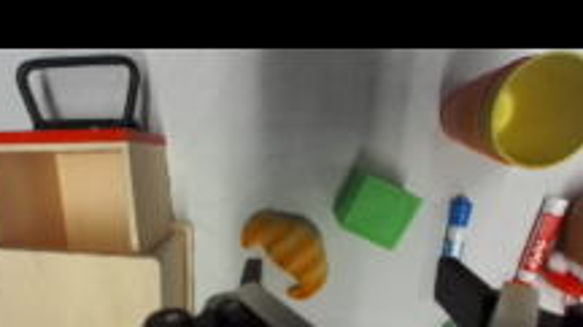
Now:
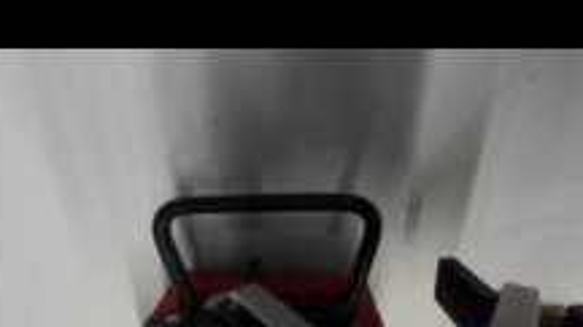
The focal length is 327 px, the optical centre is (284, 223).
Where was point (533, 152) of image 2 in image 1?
[253, 116]
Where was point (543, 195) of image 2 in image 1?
[267, 142]
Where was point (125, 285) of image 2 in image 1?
hidden
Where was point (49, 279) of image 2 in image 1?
out of view
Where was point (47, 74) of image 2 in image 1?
out of view
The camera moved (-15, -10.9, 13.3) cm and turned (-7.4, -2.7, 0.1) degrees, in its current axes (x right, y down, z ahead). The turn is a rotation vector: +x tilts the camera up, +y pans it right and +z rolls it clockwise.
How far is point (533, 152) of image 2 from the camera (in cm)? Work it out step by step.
Match in image 1: (253, 116)
Lens distortion: small
With the camera's turn undone = (253, 116) rotated by (7.4, 2.7, -0.1) degrees = (267, 67)
Shift in x = 267 - 533 = -266 px
Pixels from centre = 267 - 284 = -17 px
Depth = (focal length * move right - pixels from centre * move ahead) / shift = (327 * (-15) - (-17) * 13.3) / (-266) = (-4905 - (-226.1)) / (-266) = -4678.9 / (-266) = 17.6 cm
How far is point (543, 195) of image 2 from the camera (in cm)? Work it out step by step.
Match in image 1: (267, 142)
Lens distortion: small
With the camera's turn undone = (267, 142) rotated by (7.4, 2.7, -0.1) degrees = (282, 96)
Shift in x = 282 - 543 = -261 px
Pixels from centre = 282 - 284 = -2 px
Depth = (focal length * move right - pixels from centre * move ahead) / shift = (327 * (-15) - (-2) * 13.3) / (-261) = (-4905 - (-26.6)) / (-261) = -4878.4 / (-261) = 18.7 cm
